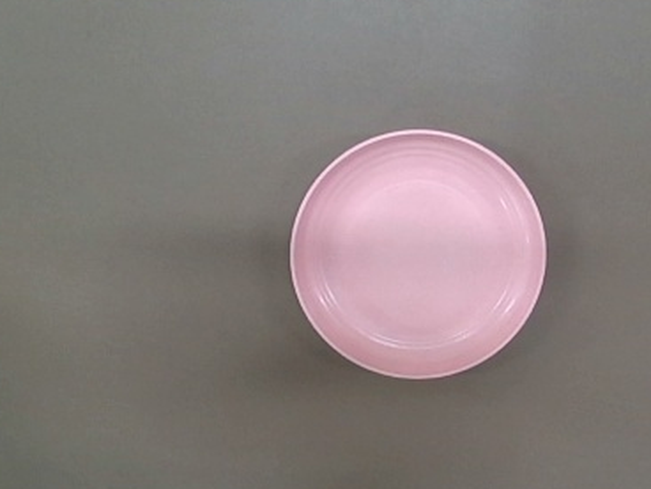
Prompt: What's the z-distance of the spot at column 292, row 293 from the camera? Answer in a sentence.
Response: It's about 22.3 inches away.

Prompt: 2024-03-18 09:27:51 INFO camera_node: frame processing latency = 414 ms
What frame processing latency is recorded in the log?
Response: The recorded frame processing latency is 414 ms.

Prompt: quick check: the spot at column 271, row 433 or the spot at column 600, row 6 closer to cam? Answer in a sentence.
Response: The spot at column 600, row 6 is closer.

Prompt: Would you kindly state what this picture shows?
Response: The picture shows a round pink plate with a raised rim, seen from above on a plain grey surface.

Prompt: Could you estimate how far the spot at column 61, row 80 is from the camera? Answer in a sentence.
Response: The spot at column 61, row 80 sits about 21.5 inches away.

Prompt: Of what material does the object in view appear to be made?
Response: Smooth, glossy plastic or ceramic

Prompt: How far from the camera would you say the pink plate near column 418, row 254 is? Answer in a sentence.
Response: The pink plate near column 418, row 254 sits about 21.6 inches away.

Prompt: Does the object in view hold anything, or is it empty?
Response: The object is empty.

